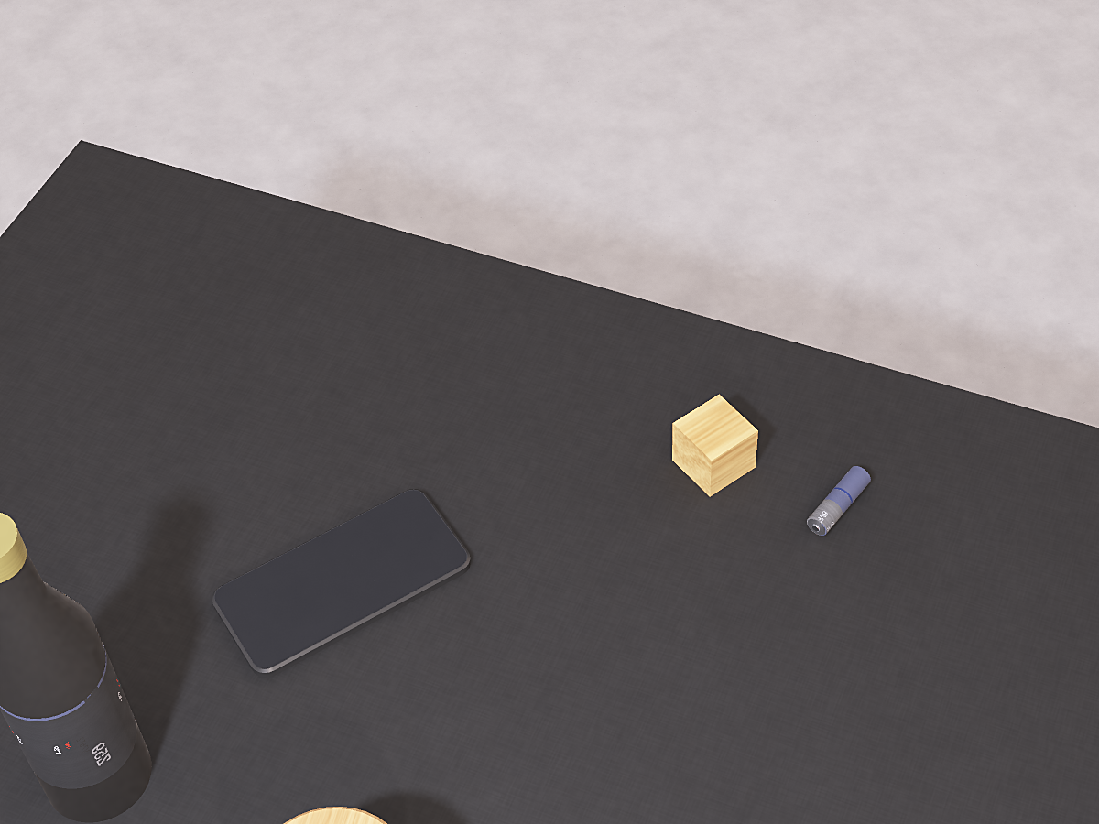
How far back from the lens is the block at (714, 445) (millimetres)? Number only. -> 1121
please estimate depth for the battery at (838, 500)
Report lengths in millimetres. Number only. -> 1120
Where along the depth axis is the spot at pixel (688, 321), counting from the camera (millimetres)? Number only. -> 1235
Taking depth into account, what's the distance between the battery at (838, 500) and the block at (714, 445) (millimetres)? Number only. -> 82
